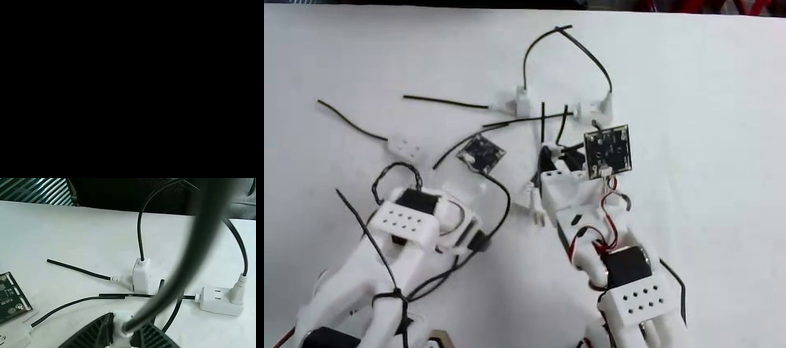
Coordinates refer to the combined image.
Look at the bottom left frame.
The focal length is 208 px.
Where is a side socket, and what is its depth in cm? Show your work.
Pixel: (216, 300)
Opposite edges: (218, 313), (221, 288)
Apparent size = √((221 - 218)² + (313 - 288)²) = 25 px
Real size ≈ 3.2 cm
Distance = focal length × real size / apparent size = 208 × 3.2 / 25 = 26.6 cm
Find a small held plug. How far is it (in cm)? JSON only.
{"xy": [120, 331], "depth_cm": 12.2}
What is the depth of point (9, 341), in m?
0.252
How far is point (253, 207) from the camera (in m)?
0.475
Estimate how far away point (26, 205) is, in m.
0.513
